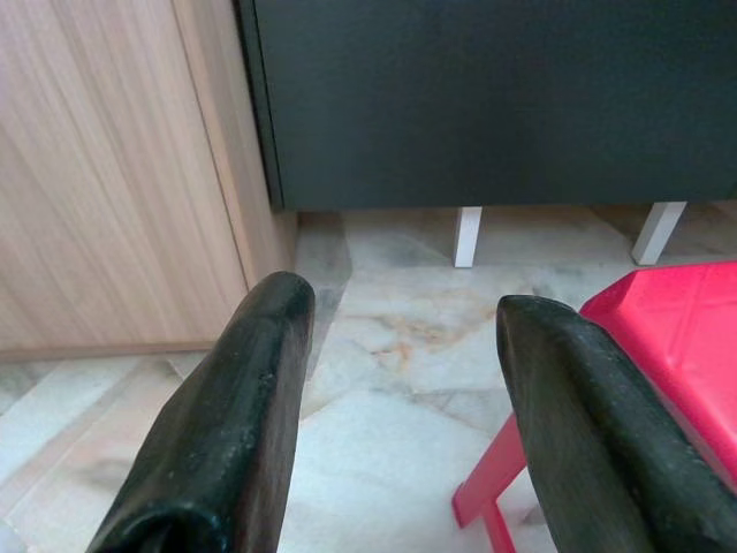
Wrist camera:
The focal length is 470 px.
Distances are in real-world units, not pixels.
What's the length of the vector from the point at (476,376) to the point at (52,121)?
about 69 centimetres
Guess how far the stool at (668,347) is from the lens.
about 28 centimetres
Of the point at (35,455) and the point at (524,385), which sits deeper in the scene?
the point at (35,455)
How far off is the point at (670,369) from whoever took this picture?
about 27 centimetres
